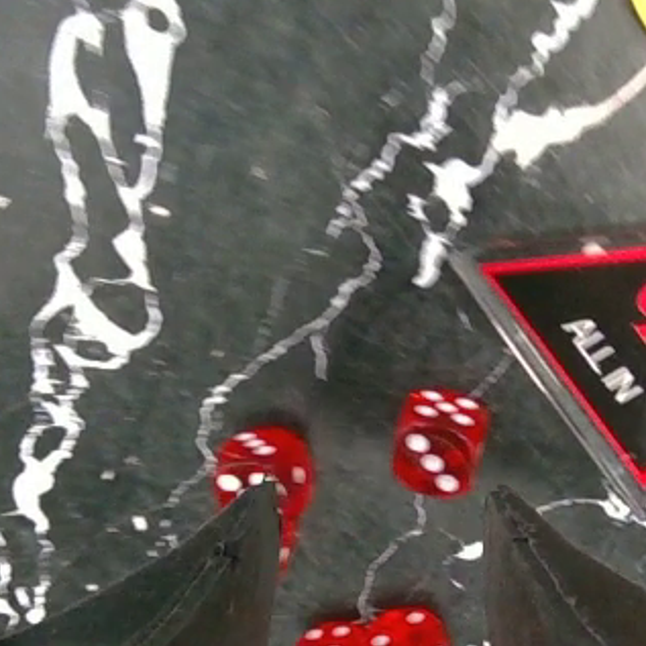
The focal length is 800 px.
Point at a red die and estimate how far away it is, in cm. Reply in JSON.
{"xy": [441, 433], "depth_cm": 16.5}
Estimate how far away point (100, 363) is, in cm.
19.2
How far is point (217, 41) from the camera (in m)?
0.15
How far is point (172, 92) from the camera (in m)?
0.16
